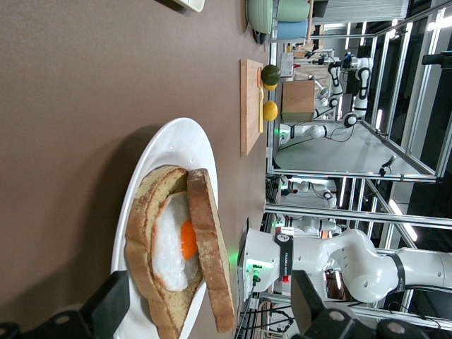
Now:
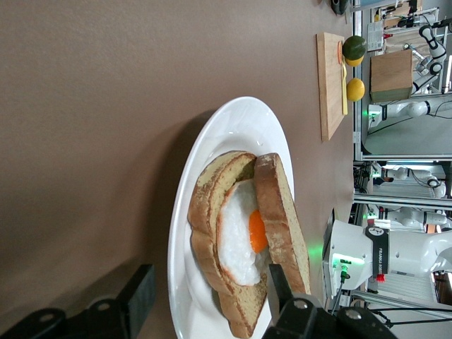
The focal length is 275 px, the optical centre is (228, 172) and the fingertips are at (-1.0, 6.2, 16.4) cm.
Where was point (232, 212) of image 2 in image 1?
[166, 223]
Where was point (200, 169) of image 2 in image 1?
[139, 182]
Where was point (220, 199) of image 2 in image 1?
[155, 211]
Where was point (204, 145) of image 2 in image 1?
[147, 162]
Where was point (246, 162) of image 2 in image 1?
[178, 176]
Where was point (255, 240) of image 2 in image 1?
[185, 248]
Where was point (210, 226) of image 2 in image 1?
[145, 236]
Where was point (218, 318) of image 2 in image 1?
[147, 325]
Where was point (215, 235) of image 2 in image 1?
[149, 244]
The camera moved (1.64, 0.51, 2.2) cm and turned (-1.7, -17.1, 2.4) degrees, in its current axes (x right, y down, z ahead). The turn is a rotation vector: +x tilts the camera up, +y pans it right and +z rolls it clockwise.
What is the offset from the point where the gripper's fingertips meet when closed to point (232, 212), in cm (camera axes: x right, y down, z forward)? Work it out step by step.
In image 1: (166, 223)
Lens distortion: small
Corrected for the turn = (166, 223) rotated by (1.7, 17.1, -2.4) degrees = (251, 214)
Shift in x = 251 - 232 = 19 px
Pixels from centre = 251 - 228 = 23 px
Depth = (focal length * move right - pixels from centre * move ahead) / shift = (275 * 1.64 - 23 * 2.2) / 19 = (451 - 50.6) / 19 = 400.4 / 19 = 21.1 cm
Right of the camera = (x - centre x) * depth / focal length = (232 - 228) * 21.1 / 275 = 0.3 cm
Down from the camera = (y - centre y) * depth / focal length = (212 - 172) * 21.1 / 275 = 3.1 cm
Offset = (right, down, depth) - fingertips = (0.3, 3.1, 21.1) - (-1.0, 6.2, 16.4) = (1.3, -3.1, 4.7) cm
Between the fingers? no
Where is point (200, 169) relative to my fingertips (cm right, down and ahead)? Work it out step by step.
In image 1: (139, 182)
Lens distortion: small
Corrected for the turn = (139, 182) rotated by (1.7, 17.1, -2.4) degrees = (224, 175)
Shift in x = 224 - 200 = 24 px
Pixels from centre = 224 - 228 = -4 px
Depth = (focal length * move right - pixels from centre * move ahead) / shift = (275 * 1.64 - (-4) * 2.2) / 24 = (451 - (-8.8)) / 24 = 459.8 / 24 = 19.2 cm
Right of the camera = (x - centre x) * depth / focal length = (200 - 228) * 19.2 / 275 = -2.0 cm
Down from the camera = (y - centre y) * depth / focal length = (169 - 172) * 19.2 / 275 = -0.2 cm
Offset = (right, down, depth) - fingertips = (-2.0, -0.2, 19.2) - (-1.0, 6.2, 16.4) = (-1.0, -6.4, 2.8) cm
Between the fingers? no
